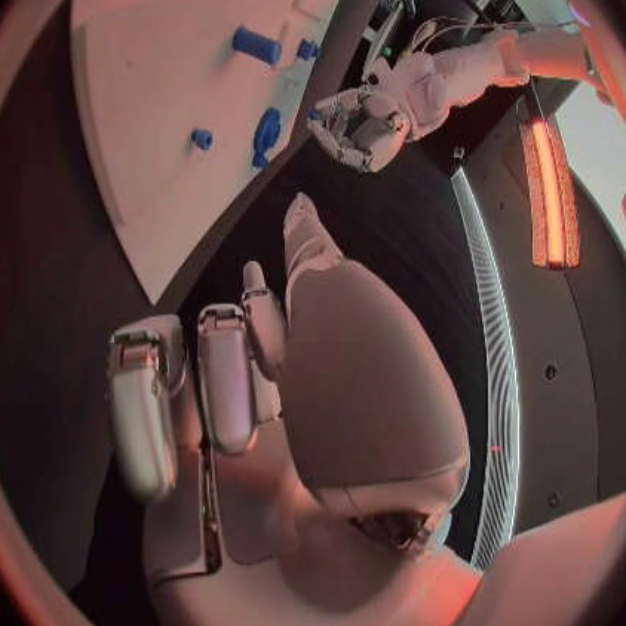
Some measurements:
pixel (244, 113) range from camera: 0.177 meters
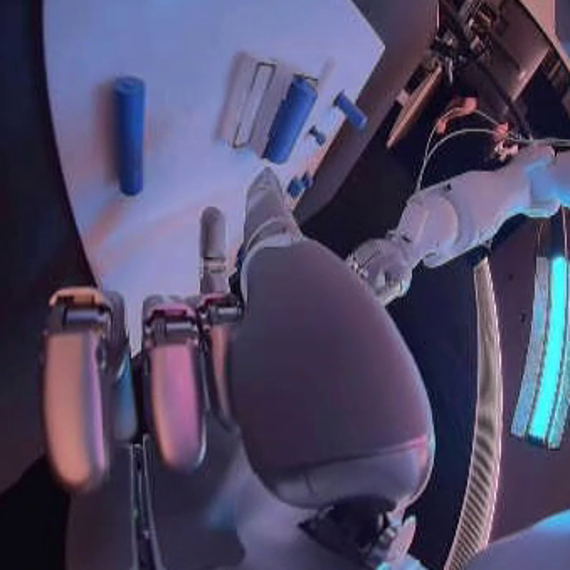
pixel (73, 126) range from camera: 0.062 meters
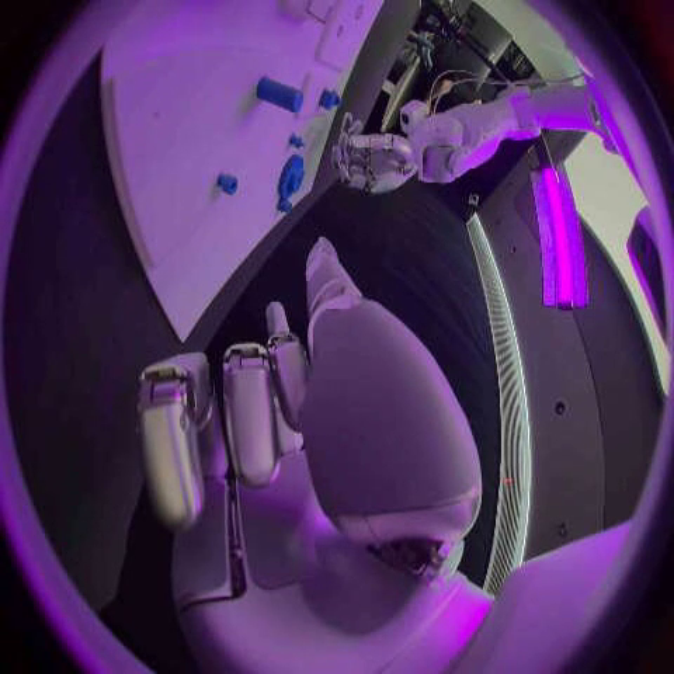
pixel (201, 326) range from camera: 0.244 meters
